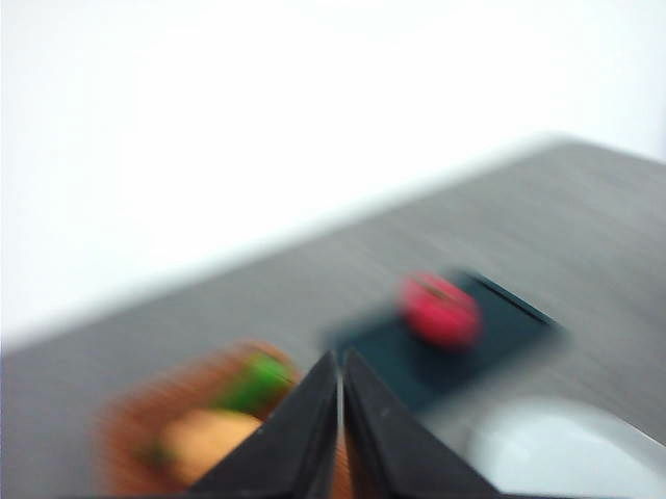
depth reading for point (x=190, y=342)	61.1 cm
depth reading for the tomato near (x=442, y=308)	57.4 cm
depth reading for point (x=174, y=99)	64.8 cm
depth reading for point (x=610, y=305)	62.7 cm
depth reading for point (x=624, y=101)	104.8 cm
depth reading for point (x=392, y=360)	56.0 cm
